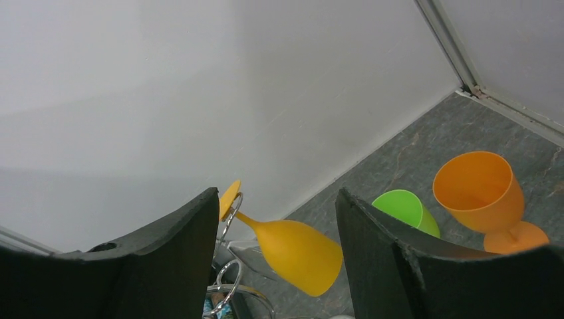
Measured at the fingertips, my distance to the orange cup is 34.6 centimetres.
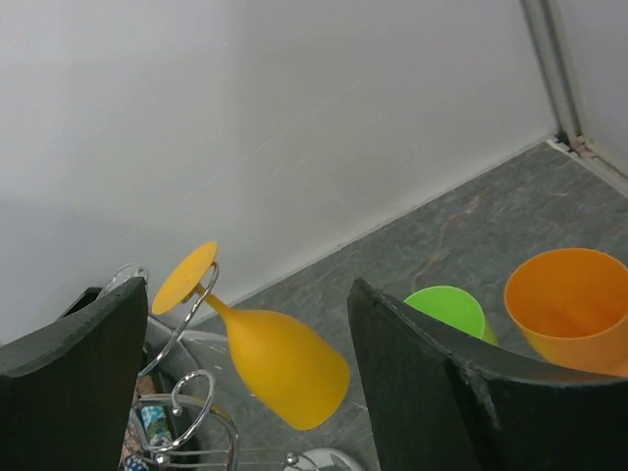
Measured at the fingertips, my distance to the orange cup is 34.5 centimetres.
